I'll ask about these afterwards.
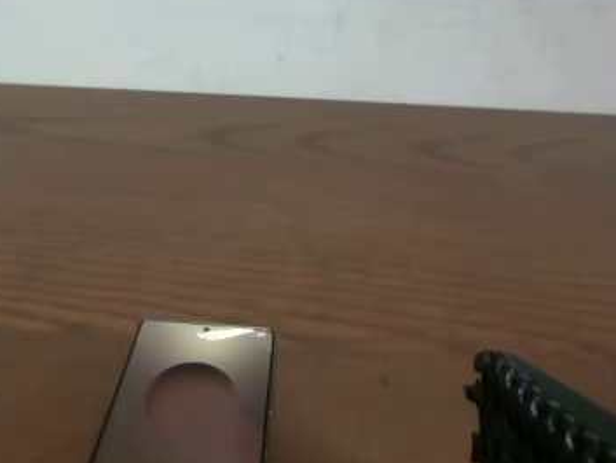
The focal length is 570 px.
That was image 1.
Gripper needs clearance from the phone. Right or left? right
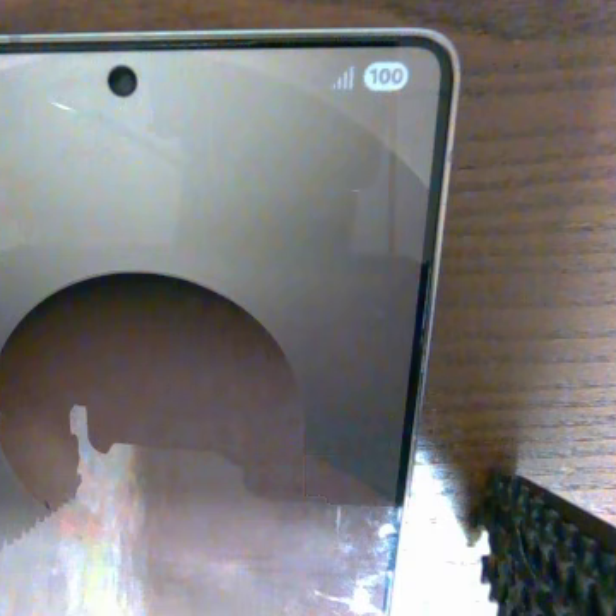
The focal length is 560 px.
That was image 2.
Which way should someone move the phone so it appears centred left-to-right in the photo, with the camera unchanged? right
